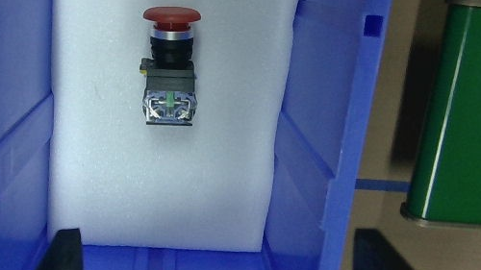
How far ahead of your fingertips is the red button at (x=170, y=18), counting only the way the gripper faces? I need it in millimetres. A rough figure will do. Tell me briefly.
The axial distance from the jaws to the red button at (x=170, y=18) is 133 mm.

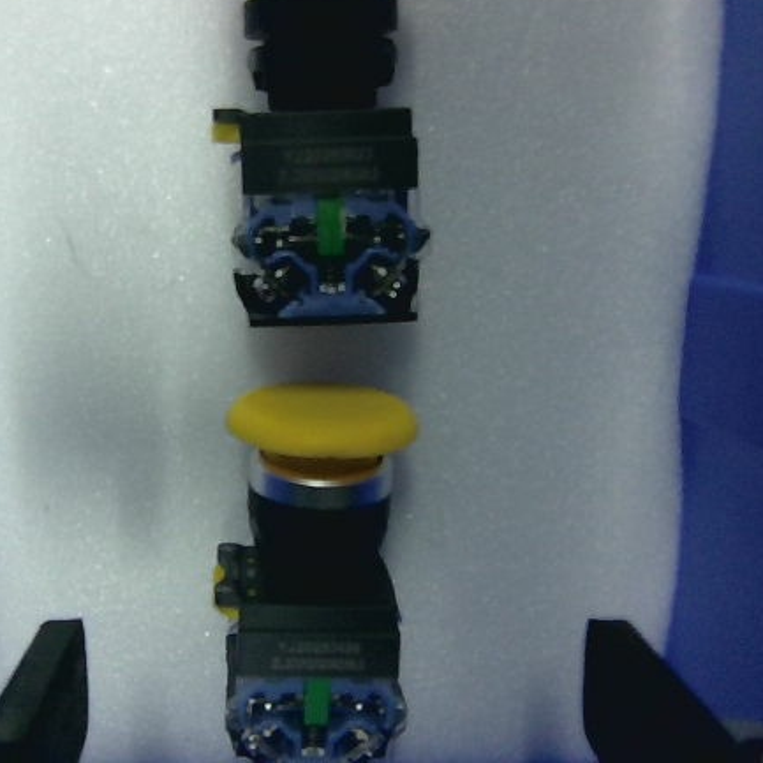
How far ahead of your fingertips is the yellow cap at (x=300, y=420), counting only the way the gripper faces? I need it in millimetres. A rough figure will do. Tell me briefly.
The axial distance from the jaws to the yellow cap at (x=300, y=420) is 6 mm.

